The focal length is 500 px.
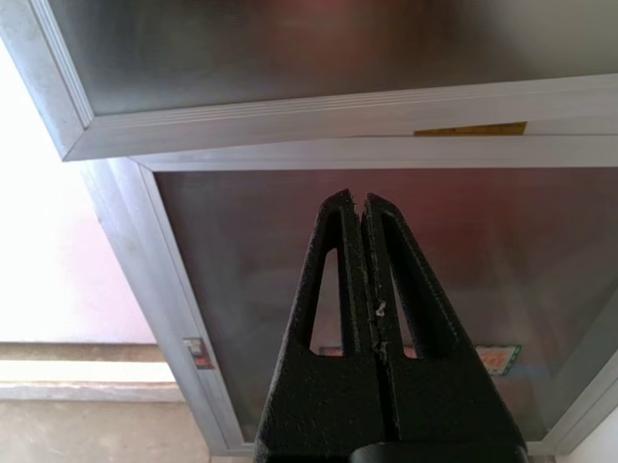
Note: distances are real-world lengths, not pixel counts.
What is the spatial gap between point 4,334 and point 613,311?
3.943 ft

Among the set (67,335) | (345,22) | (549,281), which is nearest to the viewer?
(345,22)

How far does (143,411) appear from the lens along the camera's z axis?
1.20 m

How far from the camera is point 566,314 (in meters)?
0.60

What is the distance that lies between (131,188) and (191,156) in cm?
7.8

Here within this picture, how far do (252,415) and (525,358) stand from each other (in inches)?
18.13

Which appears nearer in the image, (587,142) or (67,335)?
(587,142)

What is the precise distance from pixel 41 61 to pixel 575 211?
0.49 m

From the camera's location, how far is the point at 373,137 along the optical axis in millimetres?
419

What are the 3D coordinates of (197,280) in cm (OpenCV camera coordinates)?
(-13.0, 5.7, 58.1)

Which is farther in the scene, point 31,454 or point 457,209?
point 31,454

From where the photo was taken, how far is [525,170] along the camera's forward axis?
440 millimetres

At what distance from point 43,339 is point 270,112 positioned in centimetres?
99.6

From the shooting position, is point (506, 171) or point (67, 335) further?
point (67, 335)

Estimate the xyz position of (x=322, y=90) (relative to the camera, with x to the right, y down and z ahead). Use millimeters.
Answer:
(11, -112, 390)

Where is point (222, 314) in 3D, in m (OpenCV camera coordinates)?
(-0.110, 0.105, 0.632)

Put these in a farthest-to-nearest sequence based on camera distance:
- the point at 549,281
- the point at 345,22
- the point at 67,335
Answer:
the point at 67,335 > the point at 549,281 > the point at 345,22

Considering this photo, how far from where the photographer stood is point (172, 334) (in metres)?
0.67

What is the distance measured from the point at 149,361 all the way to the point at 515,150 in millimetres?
951

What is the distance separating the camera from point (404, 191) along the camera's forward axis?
0.46 metres

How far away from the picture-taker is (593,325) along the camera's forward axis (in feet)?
2.04

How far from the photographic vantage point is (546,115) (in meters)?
0.39

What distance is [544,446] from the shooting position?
948mm
